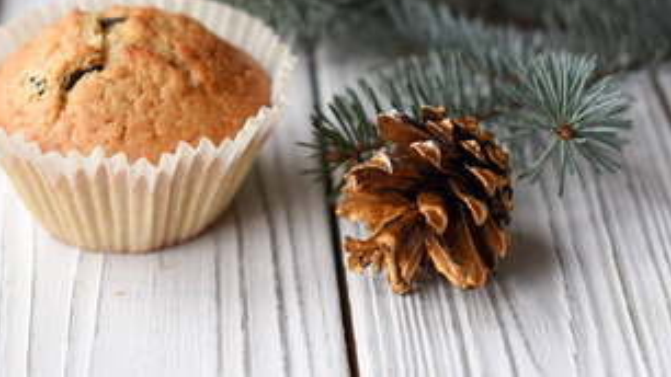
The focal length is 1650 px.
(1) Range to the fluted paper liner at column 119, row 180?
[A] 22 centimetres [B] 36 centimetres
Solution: B
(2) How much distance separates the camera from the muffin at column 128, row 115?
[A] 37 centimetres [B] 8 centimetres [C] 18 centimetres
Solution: A
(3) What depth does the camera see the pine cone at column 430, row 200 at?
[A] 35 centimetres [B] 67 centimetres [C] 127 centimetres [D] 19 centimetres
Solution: A
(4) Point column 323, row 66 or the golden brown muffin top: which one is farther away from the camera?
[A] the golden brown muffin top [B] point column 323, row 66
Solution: B
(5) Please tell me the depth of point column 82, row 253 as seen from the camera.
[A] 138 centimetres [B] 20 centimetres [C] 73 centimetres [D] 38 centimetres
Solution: D
